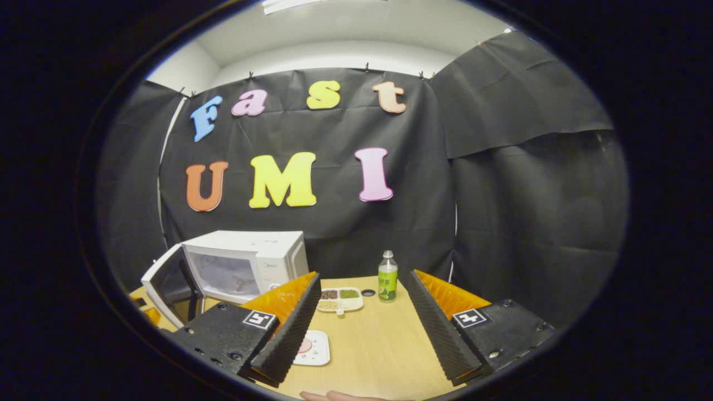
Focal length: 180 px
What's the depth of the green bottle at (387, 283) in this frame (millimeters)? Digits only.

542

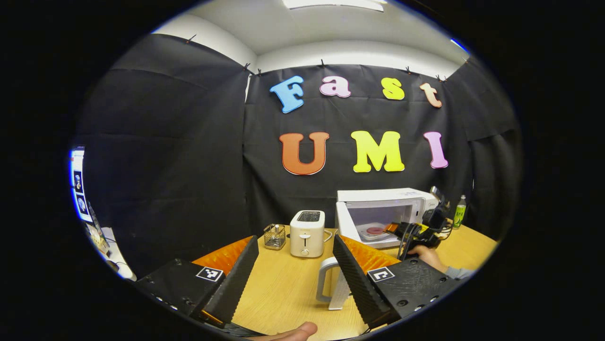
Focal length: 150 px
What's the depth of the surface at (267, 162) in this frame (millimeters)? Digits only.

948

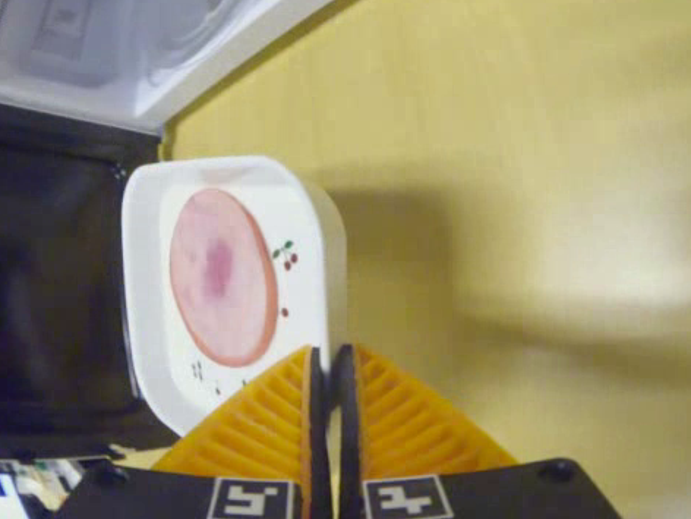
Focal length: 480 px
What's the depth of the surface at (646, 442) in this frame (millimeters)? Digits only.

182

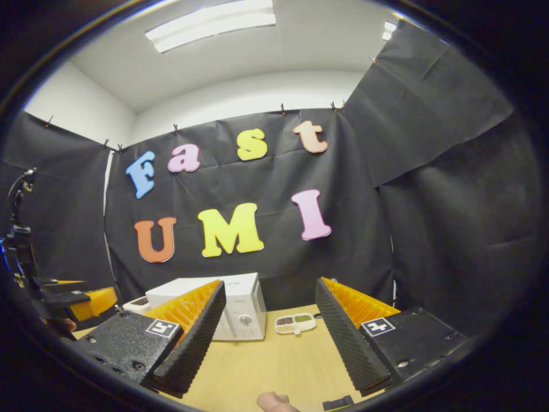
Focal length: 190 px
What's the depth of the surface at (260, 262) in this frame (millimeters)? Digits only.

990

